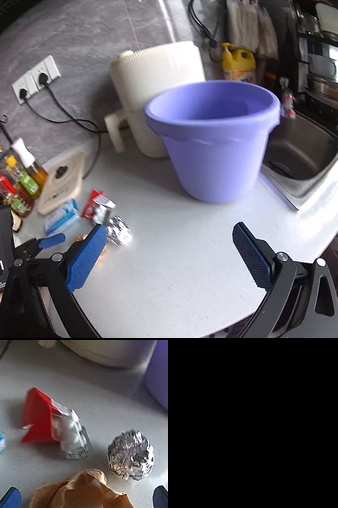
Of the two, the point at [158, 500] and the point at [70, 494], the one nearest the camera is the point at [158, 500].
The distance between the lens and the point at [153, 444] is 211 millimeters.
The estimated depth of the point at [130, 365] from the camera is 324 millimeters.
Relative to the camera, the point at [165, 361] sits at a depth of 231 millimeters.
Along the camera's viewing axis, the point at [19, 364] is 272 millimeters out.
